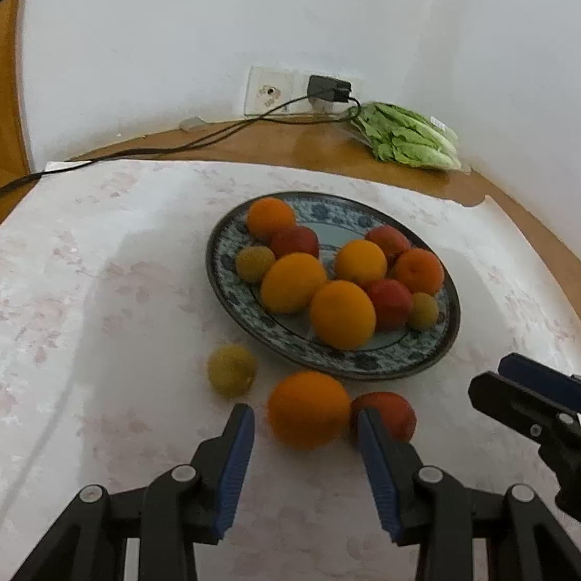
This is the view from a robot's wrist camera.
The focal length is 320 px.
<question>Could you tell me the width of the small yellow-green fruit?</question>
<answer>about 23 millimeters</answer>
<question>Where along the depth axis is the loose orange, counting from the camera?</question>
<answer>about 127 millimeters</answer>
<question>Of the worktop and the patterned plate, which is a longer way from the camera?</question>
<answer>the patterned plate</answer>
